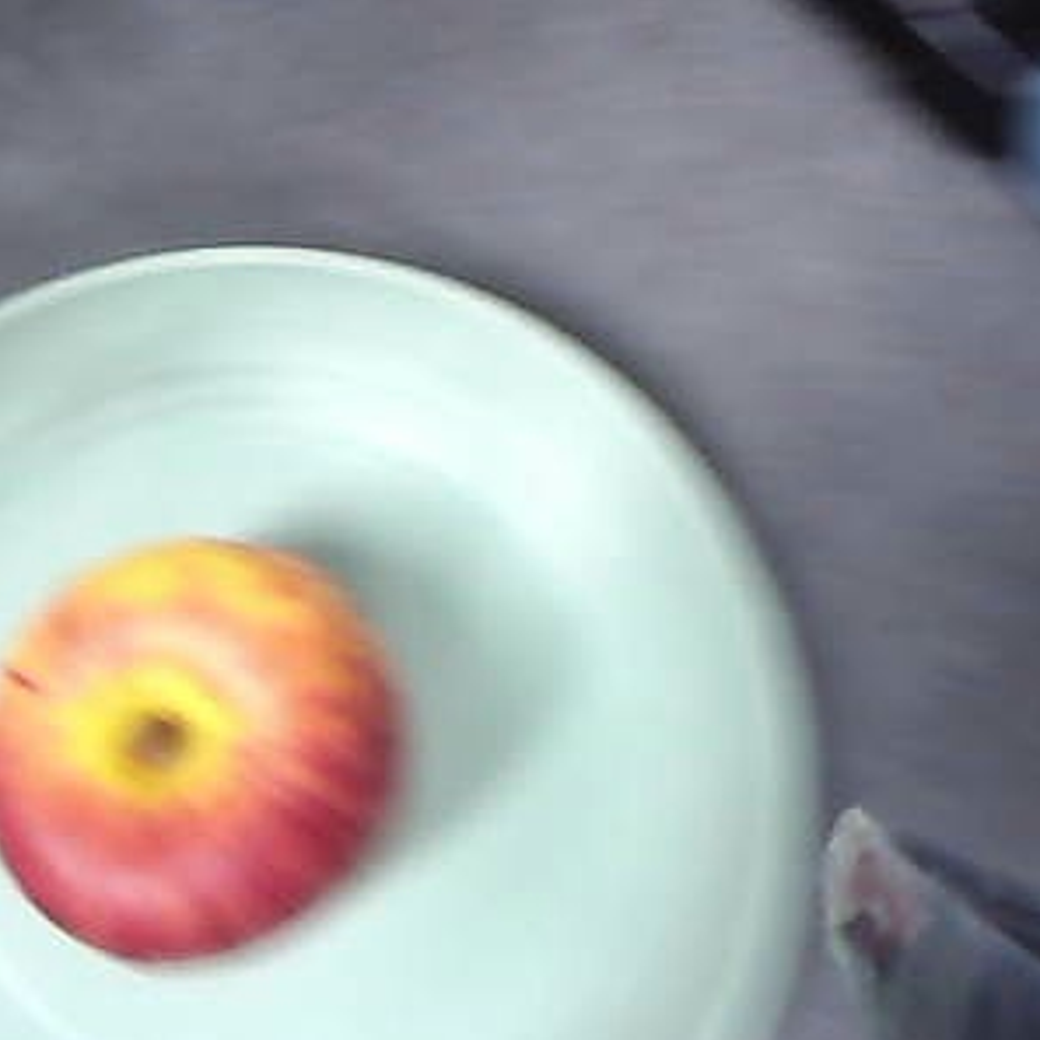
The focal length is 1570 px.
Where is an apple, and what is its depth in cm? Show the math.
Position in the image: (190, 716)
Endpoints: (8, 865), (366, 626)
Size in the image = sqrt((366 - 8)**2 + (865 - 626)**2) = 430 px
Physical size ~ 6.5 cm
Depth = focal length * physical size / size in the image = 1570 * 6.5 / 430 = 23.7 cm
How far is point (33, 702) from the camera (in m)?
0.23
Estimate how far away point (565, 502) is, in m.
0.29
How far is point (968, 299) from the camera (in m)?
0.30
